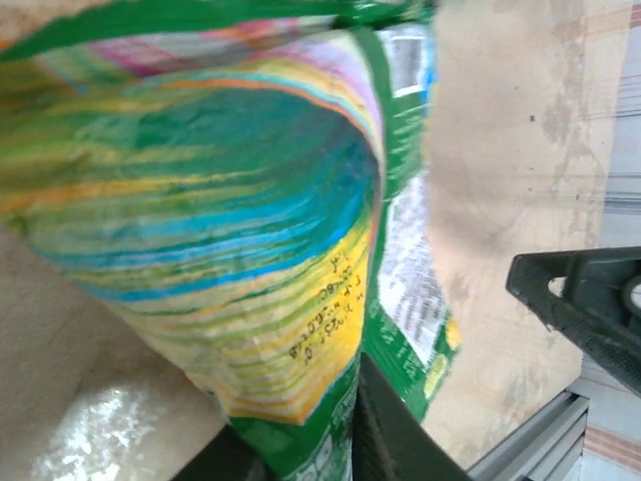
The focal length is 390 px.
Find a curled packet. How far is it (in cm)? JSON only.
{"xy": [223, 179], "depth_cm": 5.2}
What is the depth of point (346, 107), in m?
0.07
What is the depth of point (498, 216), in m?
0.24
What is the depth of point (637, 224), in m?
0.46
